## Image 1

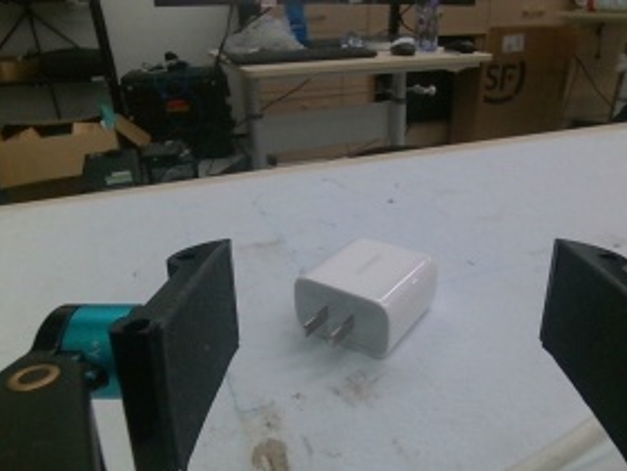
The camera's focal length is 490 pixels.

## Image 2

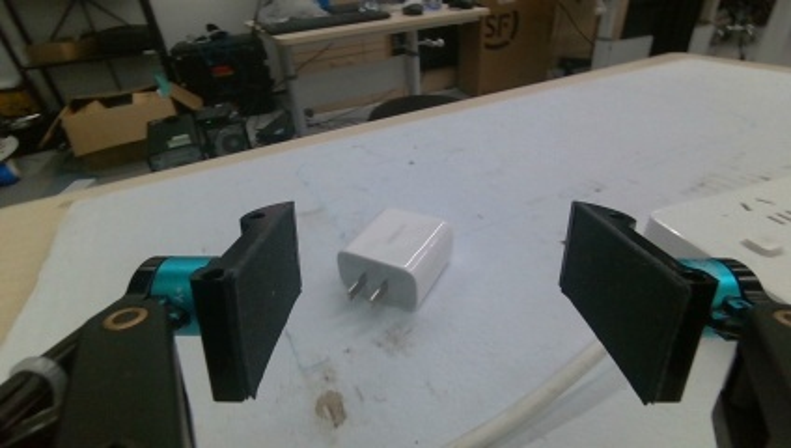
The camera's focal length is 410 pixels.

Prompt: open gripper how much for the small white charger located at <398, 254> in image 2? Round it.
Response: 2 in

